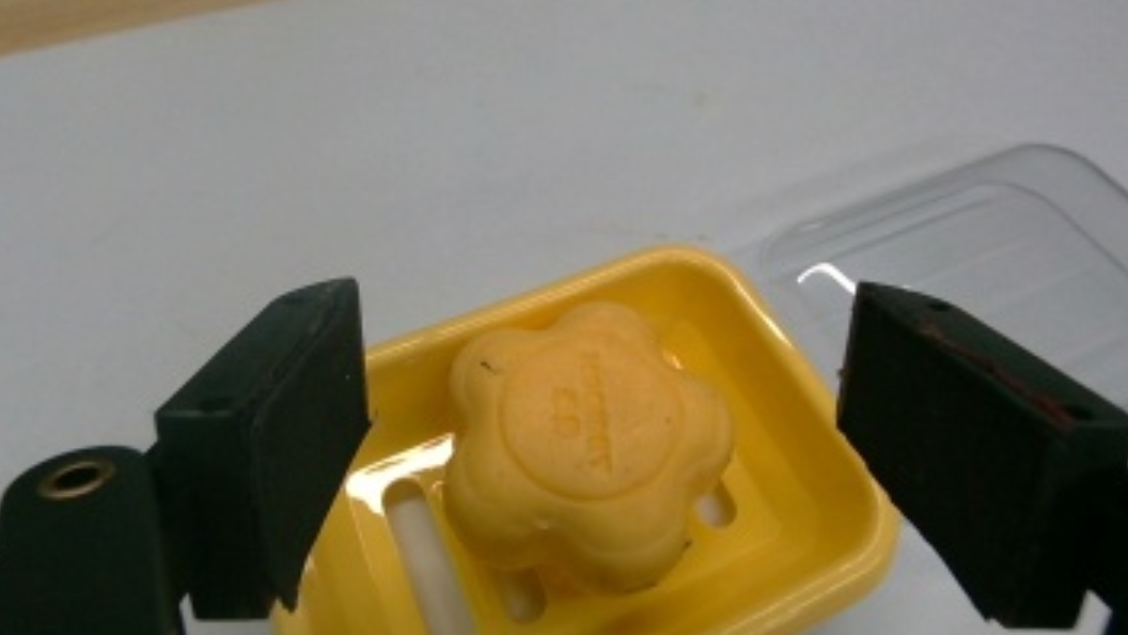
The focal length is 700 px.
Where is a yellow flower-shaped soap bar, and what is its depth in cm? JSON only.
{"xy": [594, 434], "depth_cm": 14.3}
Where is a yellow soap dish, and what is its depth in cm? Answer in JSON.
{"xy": [405, 607], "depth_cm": 15.8}
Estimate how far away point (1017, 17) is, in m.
0.31
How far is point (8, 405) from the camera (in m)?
0.19
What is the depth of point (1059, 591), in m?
0.07
